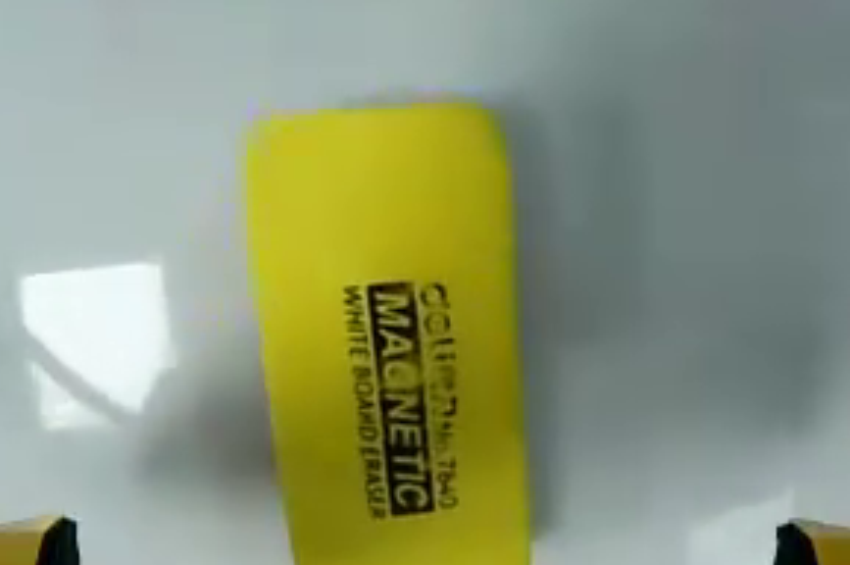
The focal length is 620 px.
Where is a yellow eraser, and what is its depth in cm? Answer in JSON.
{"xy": [383, 213], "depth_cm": 11.0}
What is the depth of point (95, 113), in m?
0.128
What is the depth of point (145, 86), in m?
0.129
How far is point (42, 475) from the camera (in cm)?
13.1
